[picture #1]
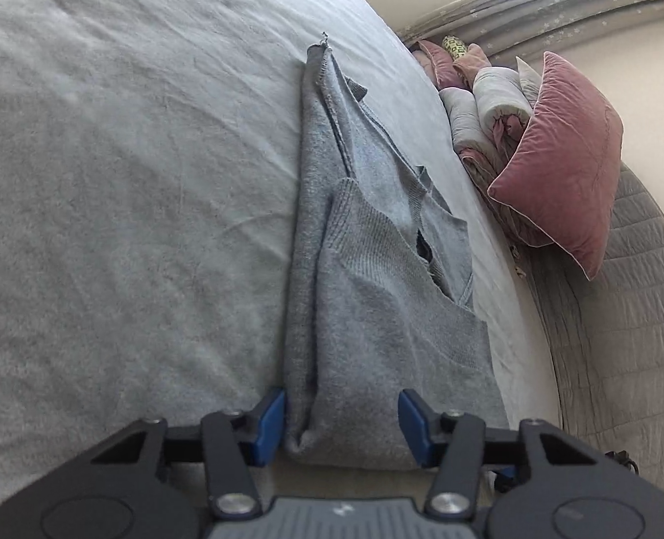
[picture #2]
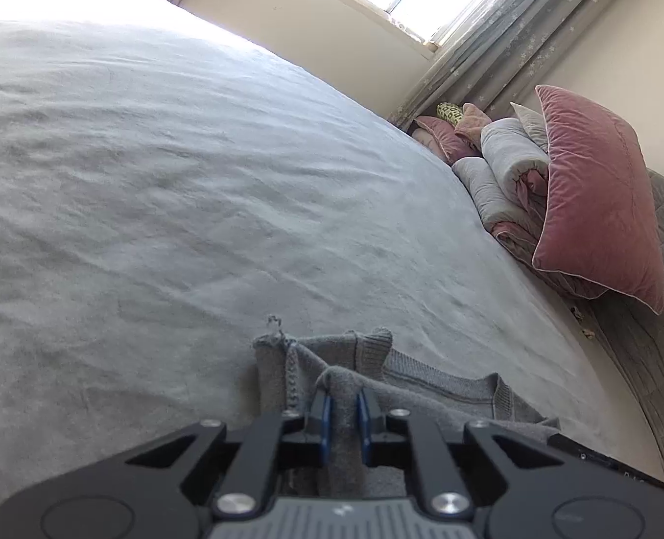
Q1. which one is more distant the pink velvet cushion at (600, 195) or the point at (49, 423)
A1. pink velvet cushion at (600, 195)

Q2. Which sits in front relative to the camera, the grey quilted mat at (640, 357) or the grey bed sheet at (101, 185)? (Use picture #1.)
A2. grey bed sheet

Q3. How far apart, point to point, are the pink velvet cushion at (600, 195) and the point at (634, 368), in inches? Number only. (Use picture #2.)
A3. 20.0

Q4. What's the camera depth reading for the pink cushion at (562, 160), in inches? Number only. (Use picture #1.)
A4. 31.3

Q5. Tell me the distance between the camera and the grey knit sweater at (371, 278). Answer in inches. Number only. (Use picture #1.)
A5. 7.8

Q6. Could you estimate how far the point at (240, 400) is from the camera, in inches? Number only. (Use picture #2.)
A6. 6.3

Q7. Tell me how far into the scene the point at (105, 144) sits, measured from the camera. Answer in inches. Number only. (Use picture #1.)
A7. 4.7

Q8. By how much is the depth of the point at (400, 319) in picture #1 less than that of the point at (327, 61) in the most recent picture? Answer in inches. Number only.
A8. 72.2

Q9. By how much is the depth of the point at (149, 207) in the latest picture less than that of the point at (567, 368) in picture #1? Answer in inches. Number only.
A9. 26.4

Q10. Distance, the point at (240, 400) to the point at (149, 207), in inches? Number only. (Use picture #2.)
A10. 5.6

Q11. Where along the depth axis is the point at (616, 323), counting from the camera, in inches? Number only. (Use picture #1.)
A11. 33.9

